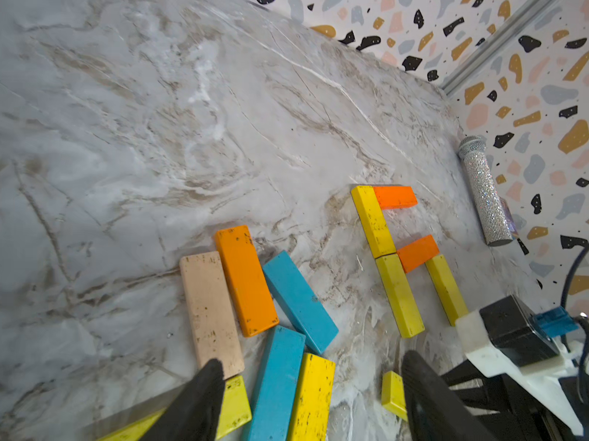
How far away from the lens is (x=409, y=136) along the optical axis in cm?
47.6

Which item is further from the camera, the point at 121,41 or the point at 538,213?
the point at 538,213

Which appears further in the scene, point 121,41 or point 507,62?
point 507,62

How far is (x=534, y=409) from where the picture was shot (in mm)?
180

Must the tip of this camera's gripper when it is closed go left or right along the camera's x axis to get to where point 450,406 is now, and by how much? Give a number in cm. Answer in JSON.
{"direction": "right", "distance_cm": 3.5}

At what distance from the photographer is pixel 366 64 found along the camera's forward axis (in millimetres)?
501

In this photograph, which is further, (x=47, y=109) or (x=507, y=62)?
(x=507, y=62)

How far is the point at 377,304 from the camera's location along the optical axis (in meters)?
0.281

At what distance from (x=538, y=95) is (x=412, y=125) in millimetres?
319

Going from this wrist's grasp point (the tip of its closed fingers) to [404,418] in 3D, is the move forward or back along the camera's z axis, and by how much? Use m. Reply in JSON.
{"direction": "back", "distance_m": 0.022}

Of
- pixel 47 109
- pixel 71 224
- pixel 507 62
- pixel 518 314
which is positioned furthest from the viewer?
pixel 507 62

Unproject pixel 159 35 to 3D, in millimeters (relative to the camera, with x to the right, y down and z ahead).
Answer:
(-147, -189, 284)

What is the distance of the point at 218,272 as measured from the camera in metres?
0.200

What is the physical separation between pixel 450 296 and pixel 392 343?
0.120 meters

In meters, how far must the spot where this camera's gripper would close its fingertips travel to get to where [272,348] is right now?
0.113

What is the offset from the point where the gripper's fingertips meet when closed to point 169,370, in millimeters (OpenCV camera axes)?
(-91, 45, 80)

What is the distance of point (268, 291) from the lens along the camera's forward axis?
0.698 ft

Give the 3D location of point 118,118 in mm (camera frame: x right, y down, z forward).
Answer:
(-154, -84, 227)

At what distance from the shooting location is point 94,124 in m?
0.216

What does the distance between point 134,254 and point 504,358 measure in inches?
10.50

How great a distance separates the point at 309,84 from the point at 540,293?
60.0 cm

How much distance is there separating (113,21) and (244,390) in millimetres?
346

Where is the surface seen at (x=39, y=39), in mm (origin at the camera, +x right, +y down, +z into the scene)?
(-213, -143, 223)

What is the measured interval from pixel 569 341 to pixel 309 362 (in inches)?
7.42

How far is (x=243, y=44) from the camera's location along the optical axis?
13.56 inches

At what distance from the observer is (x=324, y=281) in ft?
0.852

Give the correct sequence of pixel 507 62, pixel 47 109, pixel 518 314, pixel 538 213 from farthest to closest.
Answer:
pixel 507 62
pixel 538 213
pixel 47 109
pixel 518 314
